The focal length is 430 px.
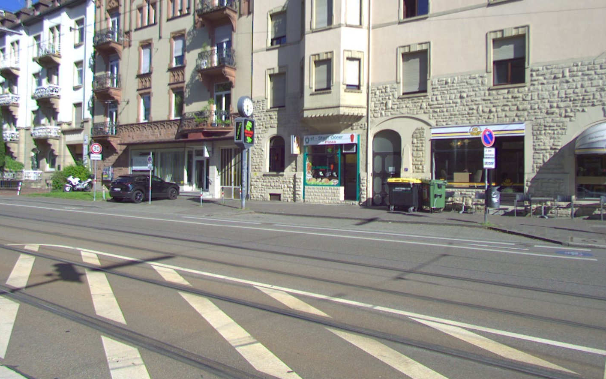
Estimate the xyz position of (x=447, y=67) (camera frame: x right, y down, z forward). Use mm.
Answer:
(6294, -5196, 18966)

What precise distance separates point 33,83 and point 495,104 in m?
40.2

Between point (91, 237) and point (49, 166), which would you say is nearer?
point (91, 237)

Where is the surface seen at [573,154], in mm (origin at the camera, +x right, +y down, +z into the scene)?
(10029, -1290, 16758)

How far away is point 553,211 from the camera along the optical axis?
17020mm

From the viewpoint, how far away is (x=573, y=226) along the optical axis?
14150mm

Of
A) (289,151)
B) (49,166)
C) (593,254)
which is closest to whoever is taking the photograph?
(593,254)

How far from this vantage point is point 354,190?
80.6ft

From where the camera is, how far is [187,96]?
27369mm

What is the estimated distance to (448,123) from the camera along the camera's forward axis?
18977mm

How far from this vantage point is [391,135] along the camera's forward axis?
2051 centimetres

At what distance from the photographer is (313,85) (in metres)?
21.2

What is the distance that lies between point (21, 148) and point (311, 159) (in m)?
32.0

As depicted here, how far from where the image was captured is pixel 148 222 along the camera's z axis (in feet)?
47.8

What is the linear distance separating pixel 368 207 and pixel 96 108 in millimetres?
24296

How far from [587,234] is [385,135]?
976cm

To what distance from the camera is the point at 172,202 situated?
23638 millimetres

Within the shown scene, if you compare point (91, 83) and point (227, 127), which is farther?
point (91, 83)

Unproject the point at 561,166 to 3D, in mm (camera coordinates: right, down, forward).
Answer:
(9707, -883, 16966)

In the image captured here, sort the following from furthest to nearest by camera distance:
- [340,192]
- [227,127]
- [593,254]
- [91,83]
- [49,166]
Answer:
[49,166] > [91,83] > [227,127] > [340,192] > [593,254]

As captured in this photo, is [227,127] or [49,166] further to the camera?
[49,166]

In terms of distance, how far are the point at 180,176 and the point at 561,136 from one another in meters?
21.0

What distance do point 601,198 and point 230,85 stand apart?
739 inches
